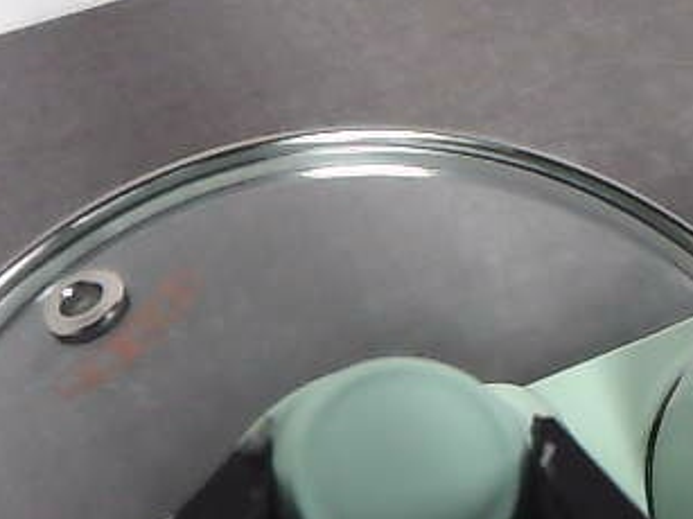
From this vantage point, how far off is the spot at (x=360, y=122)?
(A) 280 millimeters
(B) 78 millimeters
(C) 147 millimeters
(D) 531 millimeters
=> D
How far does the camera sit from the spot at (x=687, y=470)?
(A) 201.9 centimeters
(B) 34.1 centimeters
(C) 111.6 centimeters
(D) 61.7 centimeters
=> B
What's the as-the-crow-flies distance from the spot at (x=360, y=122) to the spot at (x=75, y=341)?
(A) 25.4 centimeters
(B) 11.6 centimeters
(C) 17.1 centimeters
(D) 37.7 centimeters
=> D
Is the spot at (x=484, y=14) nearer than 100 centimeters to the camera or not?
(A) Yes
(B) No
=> A
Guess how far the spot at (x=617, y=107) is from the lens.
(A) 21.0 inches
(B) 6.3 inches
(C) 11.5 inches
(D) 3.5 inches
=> A
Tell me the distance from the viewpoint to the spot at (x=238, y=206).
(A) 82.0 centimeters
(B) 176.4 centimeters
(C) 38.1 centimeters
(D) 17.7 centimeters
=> D
